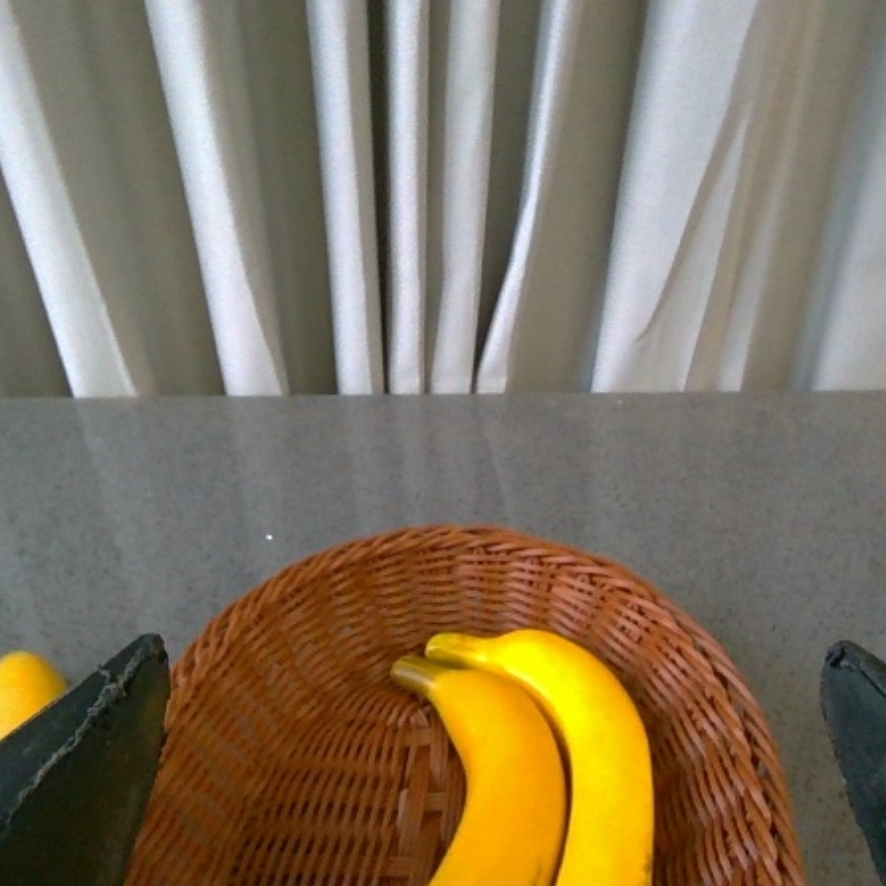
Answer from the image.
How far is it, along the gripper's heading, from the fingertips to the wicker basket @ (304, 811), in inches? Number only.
5.5

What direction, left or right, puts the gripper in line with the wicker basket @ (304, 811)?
left

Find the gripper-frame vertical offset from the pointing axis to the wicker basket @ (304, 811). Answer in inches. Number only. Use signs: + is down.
8.4

